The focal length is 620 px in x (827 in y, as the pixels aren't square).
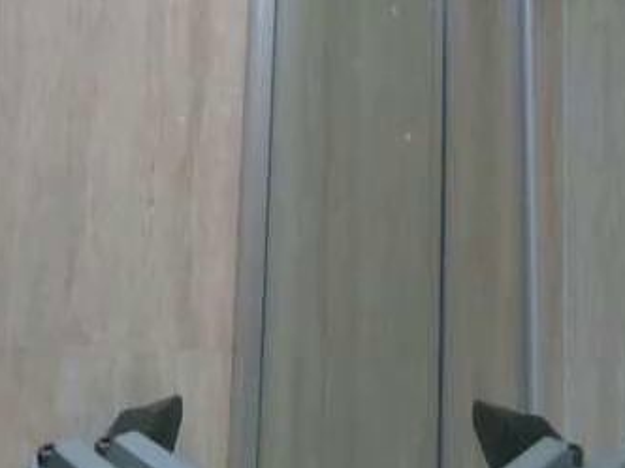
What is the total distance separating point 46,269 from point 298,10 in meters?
0.461

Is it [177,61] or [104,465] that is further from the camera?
[177,61]

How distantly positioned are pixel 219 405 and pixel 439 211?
1.402 feet

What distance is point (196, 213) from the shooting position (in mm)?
911

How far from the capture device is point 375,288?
73.6 cm

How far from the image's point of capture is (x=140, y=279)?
85.8 centimetres

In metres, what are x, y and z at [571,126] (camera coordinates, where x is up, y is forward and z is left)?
(0.188, 1.432, -0.601)

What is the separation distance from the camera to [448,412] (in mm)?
630

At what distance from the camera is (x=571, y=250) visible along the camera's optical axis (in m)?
1.398

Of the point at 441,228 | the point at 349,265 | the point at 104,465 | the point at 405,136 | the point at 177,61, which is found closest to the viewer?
the point at 104,465

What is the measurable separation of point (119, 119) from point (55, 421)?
1.038 feet

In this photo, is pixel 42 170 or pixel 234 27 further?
pixel 234 27

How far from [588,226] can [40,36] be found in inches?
45.13

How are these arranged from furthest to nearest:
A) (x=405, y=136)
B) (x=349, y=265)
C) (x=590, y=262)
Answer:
1. (x=590, y=262)
2. (x=349, y=265)
3. (x=405, y=136)

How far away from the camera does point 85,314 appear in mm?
812

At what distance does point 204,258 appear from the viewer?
35.95 inches

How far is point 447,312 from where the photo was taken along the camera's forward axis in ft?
2.110

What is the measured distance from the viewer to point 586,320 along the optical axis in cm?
135.5

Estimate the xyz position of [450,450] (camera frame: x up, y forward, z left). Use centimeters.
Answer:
(-16.3, 62.4, -13.9)

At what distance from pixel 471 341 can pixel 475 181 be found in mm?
123

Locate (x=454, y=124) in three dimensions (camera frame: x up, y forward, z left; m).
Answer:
(0.088, 0.657, -0.152)

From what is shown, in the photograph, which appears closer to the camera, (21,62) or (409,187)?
(409,187)

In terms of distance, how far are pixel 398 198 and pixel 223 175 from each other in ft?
1.078
